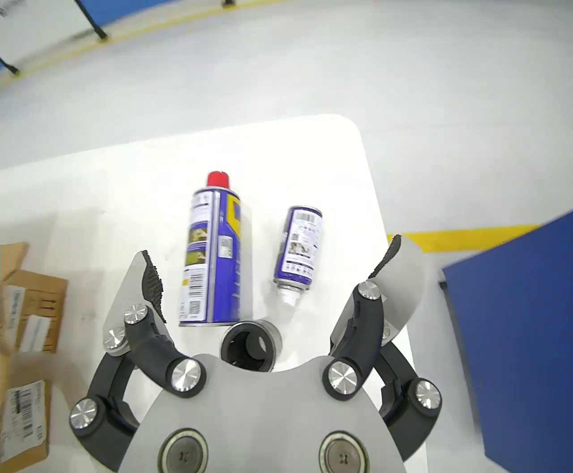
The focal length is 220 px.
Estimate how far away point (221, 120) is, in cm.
135.6
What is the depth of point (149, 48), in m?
1.843
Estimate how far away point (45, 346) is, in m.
0.279
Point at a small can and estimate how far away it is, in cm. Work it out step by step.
Pixel: (299, 251)
Edge pixels: (287, 303), (308, 206)
Size in the image = √((308 − 287)² + (303 − 206)²) = 99 px
True size ≈ 11.3 cm
Depth = focal length × true size / size in the image = 220 × 11.3 / 99 = 25.1 cm
